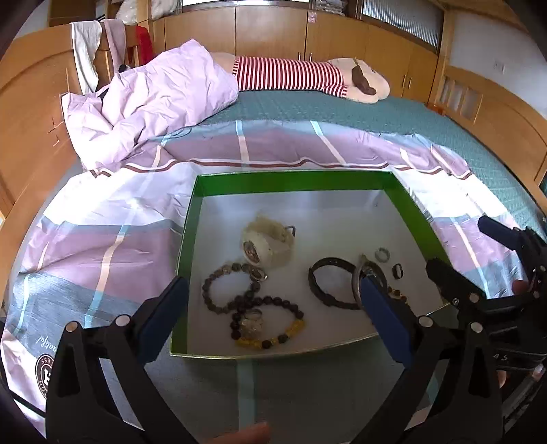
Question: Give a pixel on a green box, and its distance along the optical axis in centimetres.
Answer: (291, 179), 26.8 cm

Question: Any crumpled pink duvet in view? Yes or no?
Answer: Yes.

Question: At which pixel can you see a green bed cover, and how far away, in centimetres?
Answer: (376, 109), 74.9 cm

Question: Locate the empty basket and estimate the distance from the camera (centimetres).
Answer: I can't see the empty basket here.

